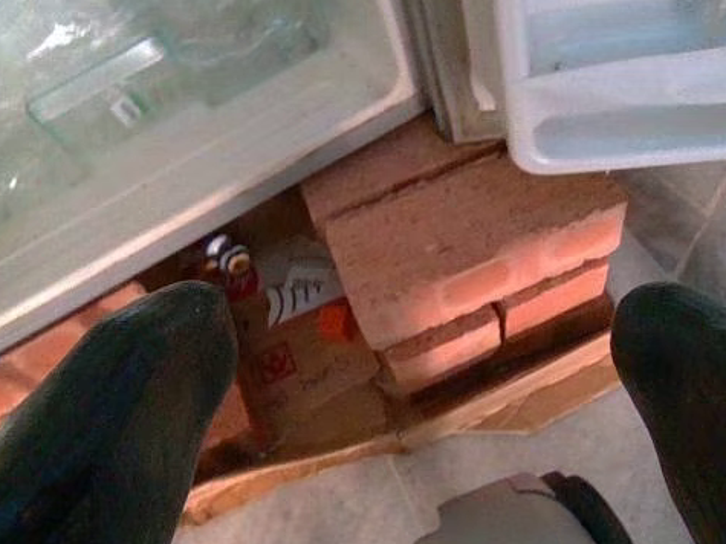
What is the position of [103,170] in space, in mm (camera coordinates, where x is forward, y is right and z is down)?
(460, -189, -74)

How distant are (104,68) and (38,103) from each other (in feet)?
0.17

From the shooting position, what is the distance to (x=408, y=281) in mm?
407

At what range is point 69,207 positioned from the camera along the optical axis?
1.482ft

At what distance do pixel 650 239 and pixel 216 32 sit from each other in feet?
1.40

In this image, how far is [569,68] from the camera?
0.886ft

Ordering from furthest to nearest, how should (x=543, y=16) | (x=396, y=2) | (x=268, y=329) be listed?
(x=268, y=329)
(x=396, y=2)
(x=543, y=16)

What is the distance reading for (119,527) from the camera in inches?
2.56

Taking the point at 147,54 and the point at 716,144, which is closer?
the point at 716,144

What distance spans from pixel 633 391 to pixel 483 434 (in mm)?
459

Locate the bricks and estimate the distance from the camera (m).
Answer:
(460, 245), 0.411 m

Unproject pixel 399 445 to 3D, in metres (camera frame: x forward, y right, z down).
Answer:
(0.513, 0.030, 0.144)

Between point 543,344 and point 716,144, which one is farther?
point 543,344

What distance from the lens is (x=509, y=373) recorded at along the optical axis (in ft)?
1.61

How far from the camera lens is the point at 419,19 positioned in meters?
0.35

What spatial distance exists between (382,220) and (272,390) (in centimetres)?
23.4

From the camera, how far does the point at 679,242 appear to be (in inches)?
22.63

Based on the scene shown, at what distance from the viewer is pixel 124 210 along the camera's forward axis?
438 millimetres
